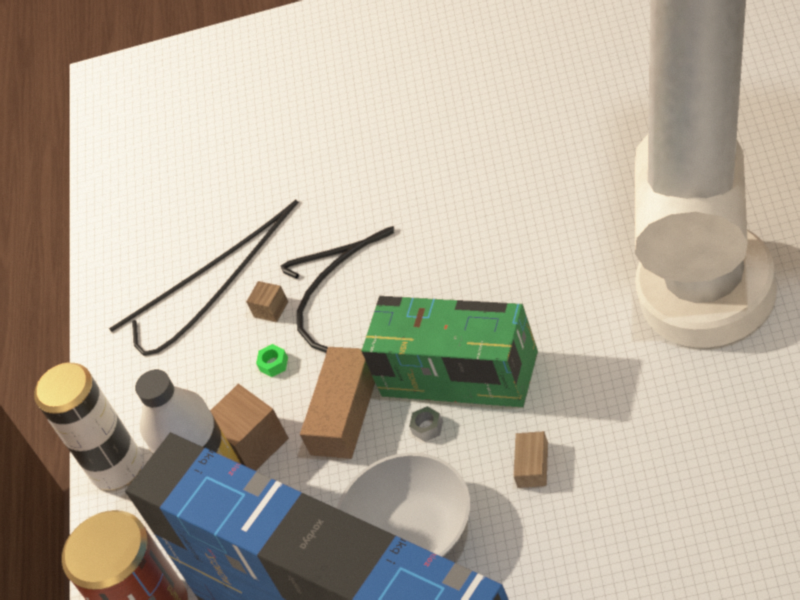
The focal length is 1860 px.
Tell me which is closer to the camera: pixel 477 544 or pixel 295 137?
pixel 477 544

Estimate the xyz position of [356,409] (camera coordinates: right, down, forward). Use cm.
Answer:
(-3.9, 9.7, 165.7)

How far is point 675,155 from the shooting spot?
1477 millimetres

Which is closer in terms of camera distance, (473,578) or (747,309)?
(473,578)

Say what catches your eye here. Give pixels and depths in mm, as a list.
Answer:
- nut [273,366]: 1724 mm

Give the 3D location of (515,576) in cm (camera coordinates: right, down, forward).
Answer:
(9.5, 22.8, 153.9)

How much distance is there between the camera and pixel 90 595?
151.9 centimetres

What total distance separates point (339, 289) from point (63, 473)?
1095 mm

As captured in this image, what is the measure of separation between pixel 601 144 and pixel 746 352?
0.964ft

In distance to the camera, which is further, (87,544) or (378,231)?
(378,231)

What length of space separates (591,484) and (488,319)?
0.169 m

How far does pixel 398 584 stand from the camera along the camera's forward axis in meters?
1.324

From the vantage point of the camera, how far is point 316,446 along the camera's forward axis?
1.650 m

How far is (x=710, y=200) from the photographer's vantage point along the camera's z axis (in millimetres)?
1512

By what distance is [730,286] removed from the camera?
5.289 ft

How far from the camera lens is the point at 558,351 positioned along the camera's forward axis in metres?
1.670

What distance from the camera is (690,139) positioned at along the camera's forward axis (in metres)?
1.456

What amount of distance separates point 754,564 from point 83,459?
59.4cm
